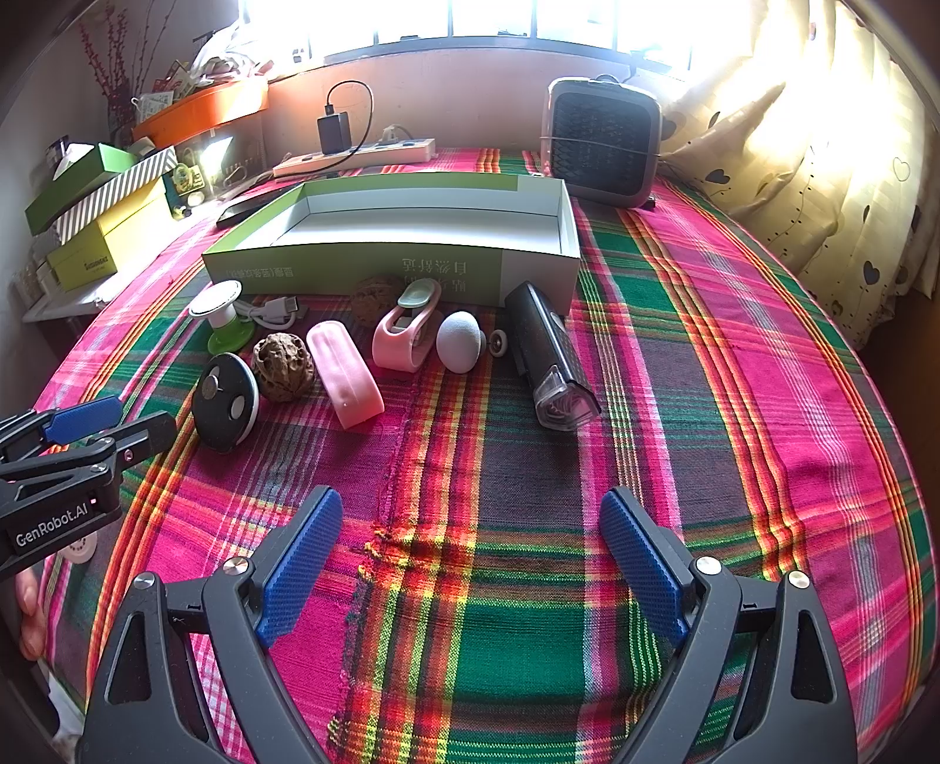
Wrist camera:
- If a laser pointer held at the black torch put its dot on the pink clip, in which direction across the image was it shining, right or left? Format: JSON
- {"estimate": "left"}
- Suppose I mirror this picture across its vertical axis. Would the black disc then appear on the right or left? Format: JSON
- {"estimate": "right"}
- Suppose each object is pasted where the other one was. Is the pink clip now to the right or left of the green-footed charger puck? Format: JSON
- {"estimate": "left"}
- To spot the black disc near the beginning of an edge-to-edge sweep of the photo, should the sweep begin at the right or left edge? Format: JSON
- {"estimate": "left"}
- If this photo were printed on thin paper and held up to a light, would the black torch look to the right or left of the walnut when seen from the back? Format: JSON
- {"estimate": "left"}
